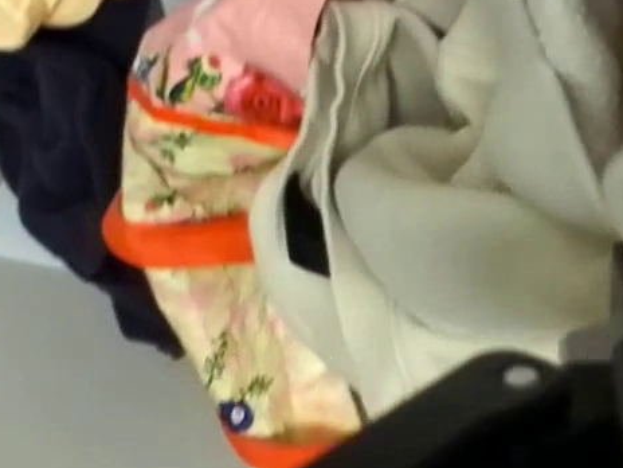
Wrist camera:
Given the spot at pixel 114,136 and the spot at pixel 215,420, return the one closer to the camera.
(A) the spot at pixel 215,420
(B) the spot at pixel 114,136
B
depth of the spot at pixel 147,219
(A) 47.6 inches
(B) 23.4 inches
B
Give me the depth of the spot at pixel 138,147.
(A) 58.4 inches
(B) 36.0 inches
(C) 22.2 inches
(D) 13.7 inches
C
camera to the spot at pixel 6,85 distance pls
(A) 32.0 inches
(B) 21.7 inches
A
